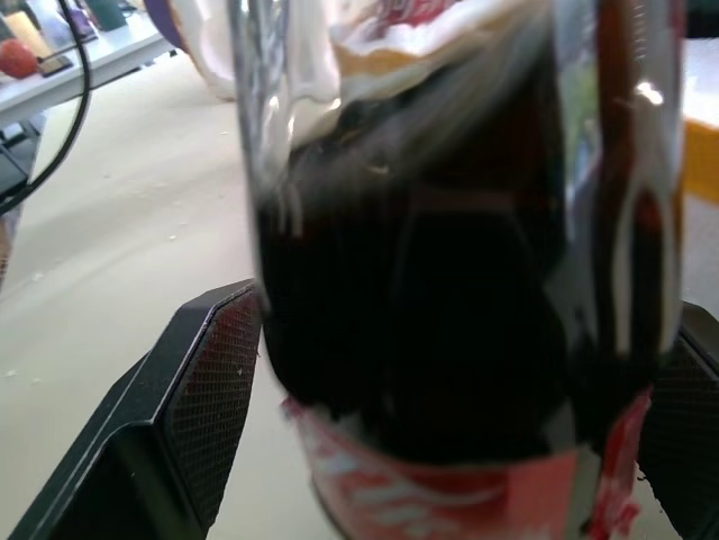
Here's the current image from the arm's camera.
Judging by eye, the spot at (415, 505) is 6 centimetres from the camera.
Between the spot at (114, 233) and the spot at (712, 450), the one lying at greater depth is the spot at (114, 233).
The distance from the camera to the spot at (453, 518) is 6 centimetres.
From the camera's viewpoint, the farther of the spot at (87, 269) and the spot at (225, 369) is the spot at (87, 269).
The range from the camera to the spot at (35, 261) is 31 centimetres.
Straight-line distance, the spot at (87, 269) to the spot at (453, 518): 29 centimetres.
